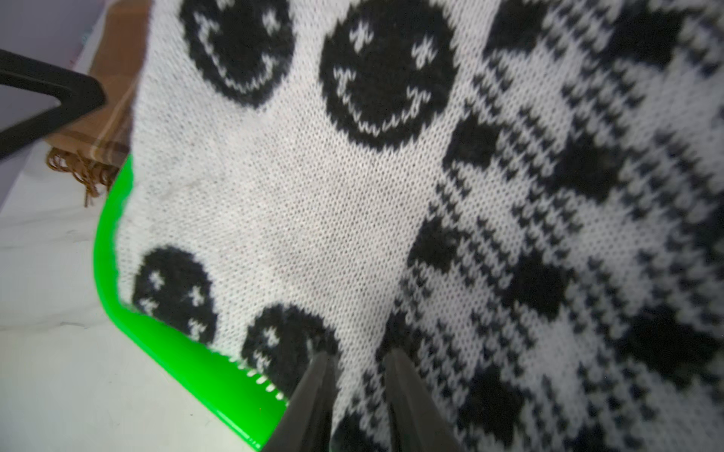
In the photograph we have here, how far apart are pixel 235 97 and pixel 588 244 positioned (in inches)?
6.79

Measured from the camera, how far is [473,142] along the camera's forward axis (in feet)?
0.347

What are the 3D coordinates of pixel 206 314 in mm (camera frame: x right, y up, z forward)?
(-82, -46, 136)

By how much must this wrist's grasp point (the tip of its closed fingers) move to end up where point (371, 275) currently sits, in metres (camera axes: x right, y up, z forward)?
(0.005, 0.028, 0.021)

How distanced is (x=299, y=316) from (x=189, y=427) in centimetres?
22.7

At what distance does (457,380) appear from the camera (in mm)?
90

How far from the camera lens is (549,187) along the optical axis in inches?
3.69

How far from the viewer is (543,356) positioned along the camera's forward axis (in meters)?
0.088

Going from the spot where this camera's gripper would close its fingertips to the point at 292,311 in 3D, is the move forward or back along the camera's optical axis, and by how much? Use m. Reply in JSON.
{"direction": "forward", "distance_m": 0.027}

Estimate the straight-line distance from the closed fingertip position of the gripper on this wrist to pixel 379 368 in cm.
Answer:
1.3

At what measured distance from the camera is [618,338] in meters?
0.085

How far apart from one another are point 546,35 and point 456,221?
0.235 ft

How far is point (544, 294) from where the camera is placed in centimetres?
9.1

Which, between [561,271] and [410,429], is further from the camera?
[561,271]

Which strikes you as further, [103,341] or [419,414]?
[103,341]

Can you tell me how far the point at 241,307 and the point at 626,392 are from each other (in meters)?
0.155

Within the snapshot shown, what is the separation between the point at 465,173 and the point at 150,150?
167 mm

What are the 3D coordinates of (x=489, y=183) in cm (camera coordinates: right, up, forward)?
(5.3, 1.5, 10.3)

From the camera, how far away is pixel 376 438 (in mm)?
95

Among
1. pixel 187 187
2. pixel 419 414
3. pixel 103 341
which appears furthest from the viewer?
pixel 103 341

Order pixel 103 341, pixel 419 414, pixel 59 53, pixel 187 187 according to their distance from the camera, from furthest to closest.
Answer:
1. pixel 59 53
2. pixel 103 341
3. pixel 187 187
4. pixel 419 414

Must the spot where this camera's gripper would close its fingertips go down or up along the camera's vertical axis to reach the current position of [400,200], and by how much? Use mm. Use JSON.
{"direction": "up", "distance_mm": 60}

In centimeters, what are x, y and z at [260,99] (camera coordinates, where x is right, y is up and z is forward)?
(-5.3, 6.3, 13.8)

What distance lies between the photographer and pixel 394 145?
0.118m

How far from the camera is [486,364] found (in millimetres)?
90

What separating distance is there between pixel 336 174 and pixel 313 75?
4.7cm

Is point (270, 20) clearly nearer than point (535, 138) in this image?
No
